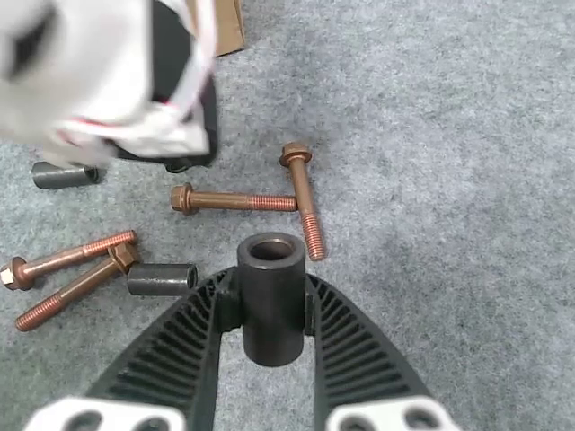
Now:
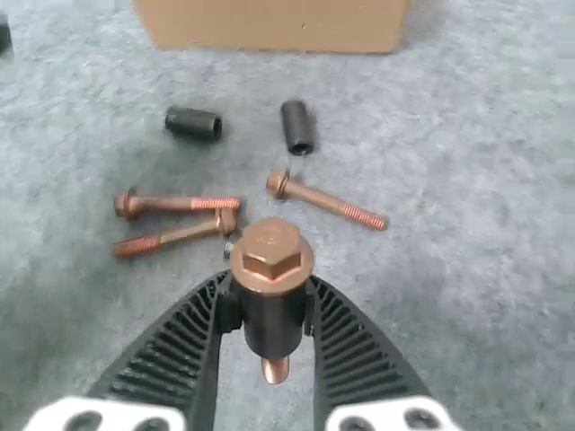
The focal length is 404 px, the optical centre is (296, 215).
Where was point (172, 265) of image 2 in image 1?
[82, 319]
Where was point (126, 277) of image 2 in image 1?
[38, 346]
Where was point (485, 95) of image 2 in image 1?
[340, 62]
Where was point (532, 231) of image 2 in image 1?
[412, 172]
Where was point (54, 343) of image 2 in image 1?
out of view
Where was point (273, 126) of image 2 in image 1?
hidden
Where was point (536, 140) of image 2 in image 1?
[394, 89]
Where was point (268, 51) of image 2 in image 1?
hidden
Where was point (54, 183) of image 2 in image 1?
out of view
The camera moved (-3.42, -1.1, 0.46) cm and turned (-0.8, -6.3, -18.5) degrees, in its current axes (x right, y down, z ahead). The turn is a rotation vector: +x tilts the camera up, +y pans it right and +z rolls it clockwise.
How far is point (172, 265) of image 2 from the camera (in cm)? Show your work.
In image 1: (82, 319)
Lens distortion: small
With the camera's turn undone = (82, 319) rotated by (0.8, 6.3, 18.5) degrees = (116, 245)
Shift in x = 116 - 172 = -56 px
Pixels from centre = 116 - 296 = -180 px
Depth = (focal length · move right - pixels from centre · move ahead) / shift = (404 · (-3.42) - (-180) · 0.46) / (-56) = (-1381.68 - (-82.8)) / (-56) = -1298.88 / (-56) = 23.2 cm
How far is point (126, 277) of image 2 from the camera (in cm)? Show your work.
In image 1: (38, 346)
Lens distortion: small
With the camera's turn undone = (38, 346) rotated by (0.8, 6.3, 18.5) degrees = (72, 256)
Shift in x = 72 - 126 = -54 px
Pixels from centre = 72 - 296 = -224 px
Depth = (focal length · move right - pixels from centre · move ahead) / shift = (404 · (-3.42) - (-224) · 0.46) / (-54) = (-1381.68 - (-103.04)) / (-54) = -1278.64 / (-54) = 23.7 cm
